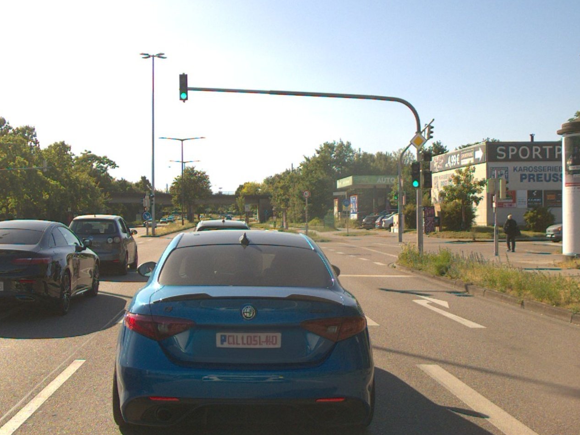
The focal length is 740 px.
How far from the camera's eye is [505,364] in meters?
8.30

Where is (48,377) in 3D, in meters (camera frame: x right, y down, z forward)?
(-2.32, 1.47, 7.02)

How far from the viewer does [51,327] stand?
400 inches

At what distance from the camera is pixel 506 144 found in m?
56.5

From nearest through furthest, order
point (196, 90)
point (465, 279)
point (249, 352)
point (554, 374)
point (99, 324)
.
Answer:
point (249, 352)
point (554, 374)
point (99, 324)
point (465, 279)
point (196, 90)

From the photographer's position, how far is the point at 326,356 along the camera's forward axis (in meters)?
4.71

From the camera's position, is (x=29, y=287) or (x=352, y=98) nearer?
(x=29, y=287)

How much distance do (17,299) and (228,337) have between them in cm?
664

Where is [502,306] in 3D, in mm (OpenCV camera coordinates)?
(3982, 1582, 14184)

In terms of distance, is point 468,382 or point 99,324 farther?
point 99,324

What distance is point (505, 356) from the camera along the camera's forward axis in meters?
8.74

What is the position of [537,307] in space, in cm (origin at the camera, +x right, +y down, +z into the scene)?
(444, 153, 1364)

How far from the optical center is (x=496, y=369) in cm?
800

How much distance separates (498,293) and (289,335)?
11652 millimetres

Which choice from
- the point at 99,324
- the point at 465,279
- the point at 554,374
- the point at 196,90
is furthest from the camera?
the point at 196,90

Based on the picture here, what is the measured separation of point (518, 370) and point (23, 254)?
22.4 ft

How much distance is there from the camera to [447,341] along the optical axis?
32.1 feet

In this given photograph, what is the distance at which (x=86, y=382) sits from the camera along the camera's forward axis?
22.2ft

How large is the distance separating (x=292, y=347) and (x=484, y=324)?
7.53 metres

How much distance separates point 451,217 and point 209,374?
2066 inches

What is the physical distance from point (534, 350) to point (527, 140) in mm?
50110

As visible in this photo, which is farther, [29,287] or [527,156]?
[527,156]

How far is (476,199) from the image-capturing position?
54.1m
